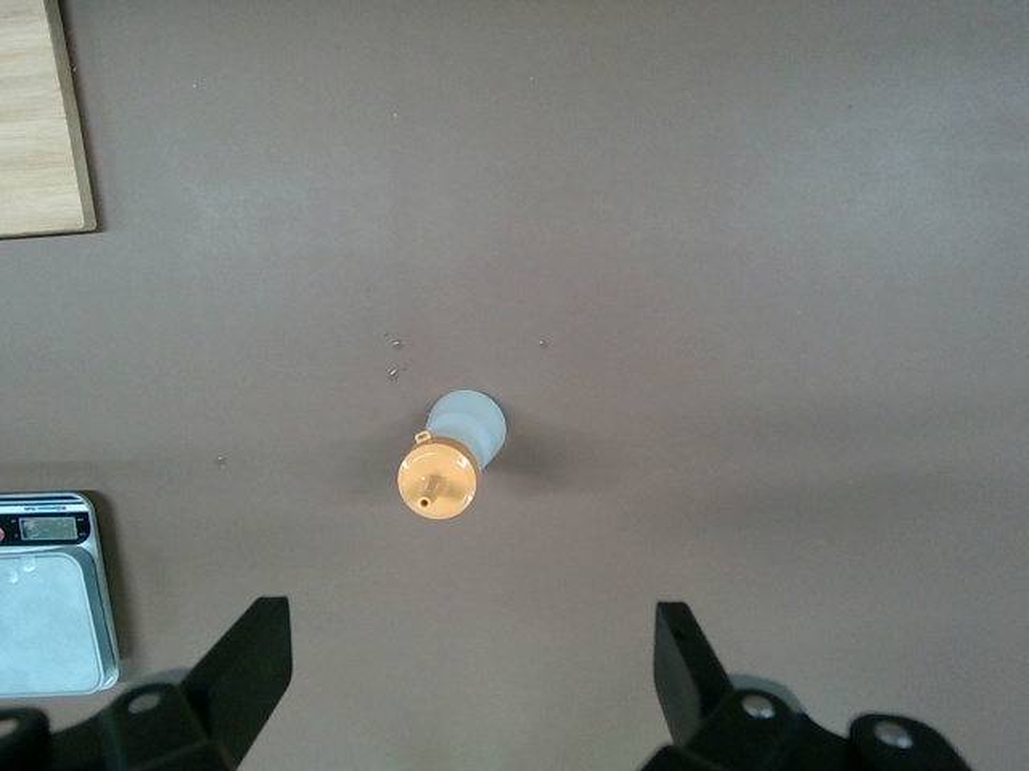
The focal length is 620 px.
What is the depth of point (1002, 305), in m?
0.525
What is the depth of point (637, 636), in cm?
59.5
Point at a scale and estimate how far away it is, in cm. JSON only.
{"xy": [58, 643], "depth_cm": 58.9}
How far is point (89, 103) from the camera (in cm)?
53.9
